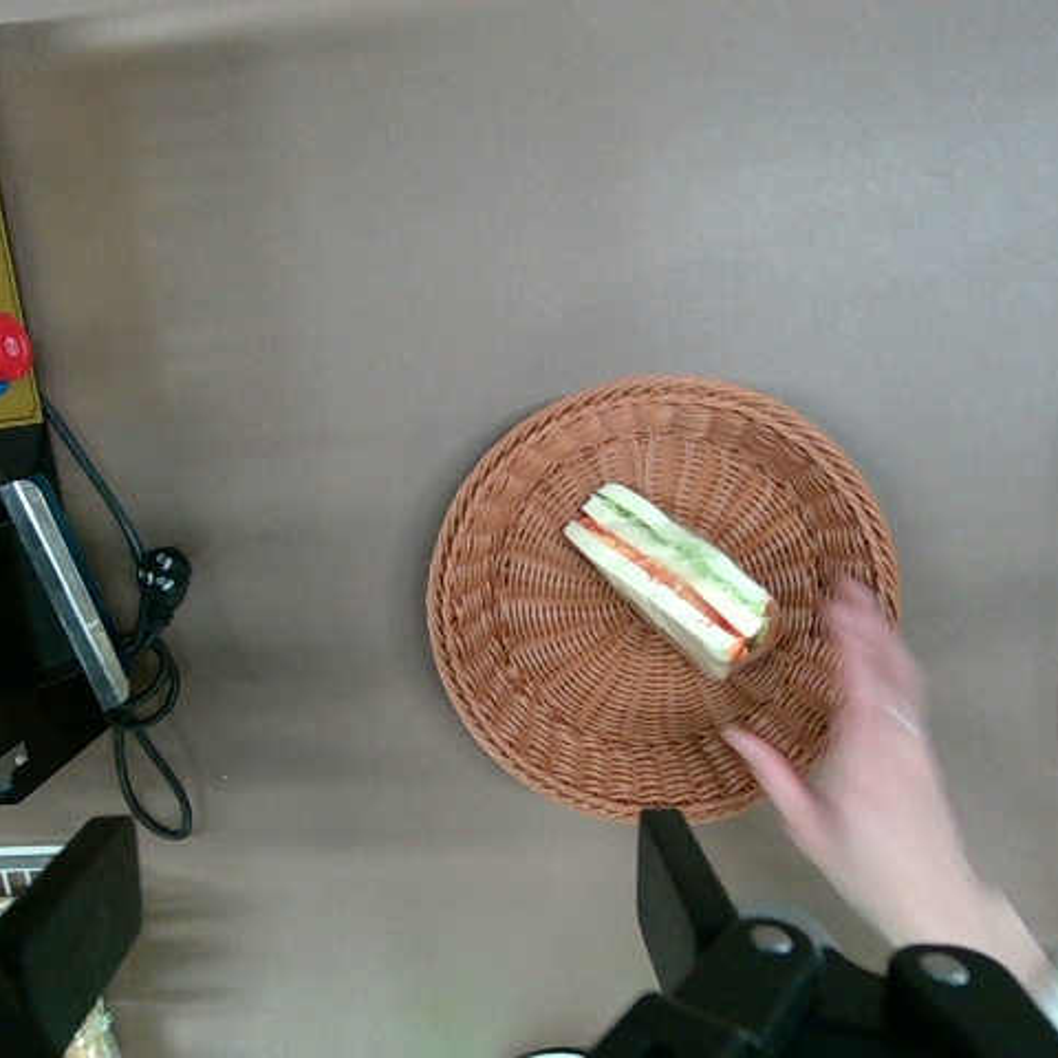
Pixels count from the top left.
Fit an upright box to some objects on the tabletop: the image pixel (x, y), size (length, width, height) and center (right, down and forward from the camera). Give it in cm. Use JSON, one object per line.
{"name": "black power plug", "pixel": [164, 574], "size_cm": [4.4, 3.1, 2.4], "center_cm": [-25.5, 3.4, 59.8]}

